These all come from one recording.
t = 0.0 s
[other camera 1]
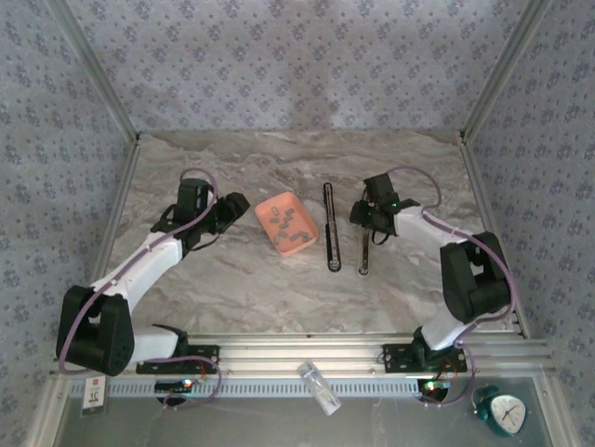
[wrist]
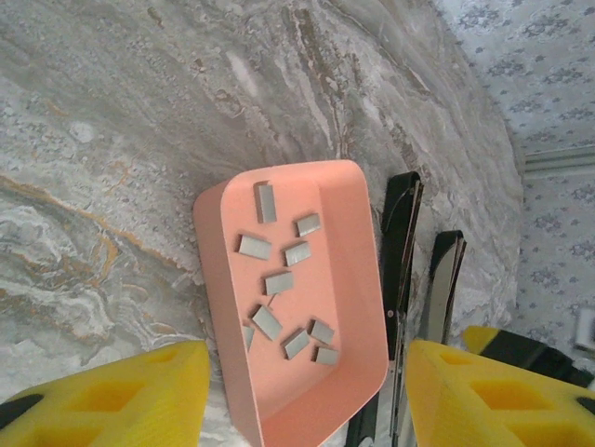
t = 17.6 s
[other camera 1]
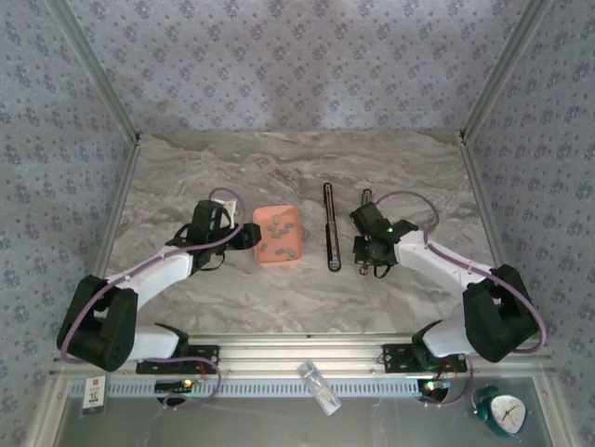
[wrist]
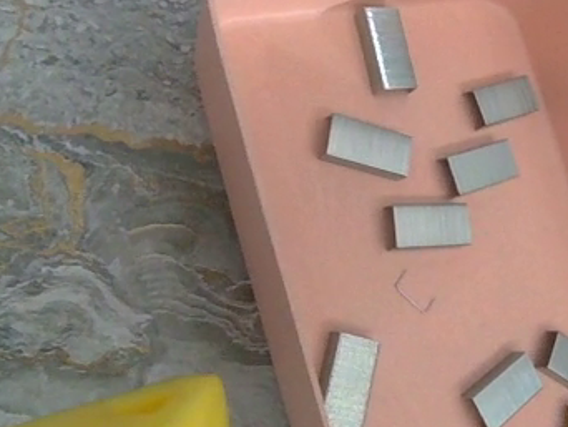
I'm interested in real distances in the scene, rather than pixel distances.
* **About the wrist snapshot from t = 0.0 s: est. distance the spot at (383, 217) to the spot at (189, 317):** 222 mm
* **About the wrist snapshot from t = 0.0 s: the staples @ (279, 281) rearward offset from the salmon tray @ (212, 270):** 51 mm
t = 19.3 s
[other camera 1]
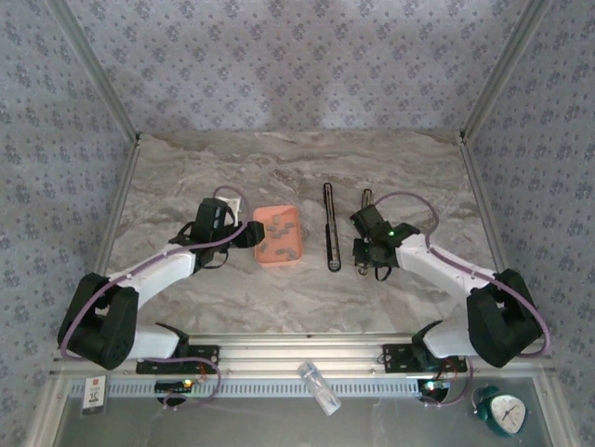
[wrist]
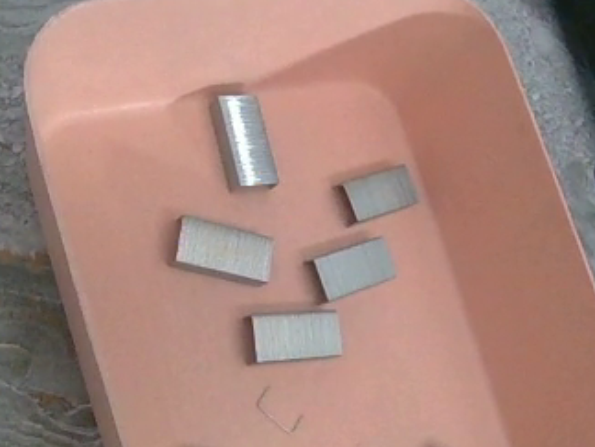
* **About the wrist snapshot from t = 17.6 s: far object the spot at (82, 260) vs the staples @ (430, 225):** the staples @ (430, 225)
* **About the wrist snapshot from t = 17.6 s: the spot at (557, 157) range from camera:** 212 mm
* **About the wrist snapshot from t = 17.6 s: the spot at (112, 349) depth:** 160 mm
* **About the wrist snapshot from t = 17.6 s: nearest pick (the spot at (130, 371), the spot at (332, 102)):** the spot at (130, 371)
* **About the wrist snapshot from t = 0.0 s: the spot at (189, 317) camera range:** 222 mm
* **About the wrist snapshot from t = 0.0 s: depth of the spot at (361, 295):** 297 mm
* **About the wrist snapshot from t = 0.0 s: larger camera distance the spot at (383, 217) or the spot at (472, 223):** the spot at (472, 223)
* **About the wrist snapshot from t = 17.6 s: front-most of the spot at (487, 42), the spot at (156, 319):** the spot at (156, 319)
